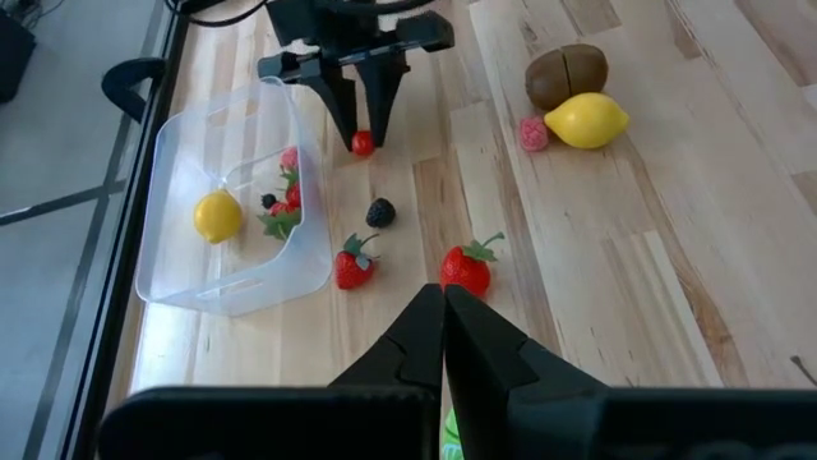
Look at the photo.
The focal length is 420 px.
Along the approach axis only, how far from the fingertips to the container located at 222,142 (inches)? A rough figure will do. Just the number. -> 15
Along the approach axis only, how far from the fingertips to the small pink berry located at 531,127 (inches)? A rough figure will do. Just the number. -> 10
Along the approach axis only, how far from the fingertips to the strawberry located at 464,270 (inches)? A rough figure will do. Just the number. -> 7
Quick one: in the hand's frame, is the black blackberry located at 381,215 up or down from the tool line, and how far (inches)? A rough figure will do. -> 2 down
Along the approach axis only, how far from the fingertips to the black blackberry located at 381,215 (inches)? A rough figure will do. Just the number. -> 9
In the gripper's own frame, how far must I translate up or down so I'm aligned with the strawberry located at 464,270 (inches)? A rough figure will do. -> 3 down
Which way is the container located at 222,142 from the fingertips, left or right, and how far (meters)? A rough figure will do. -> 0.23 left
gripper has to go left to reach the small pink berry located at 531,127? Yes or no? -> No.
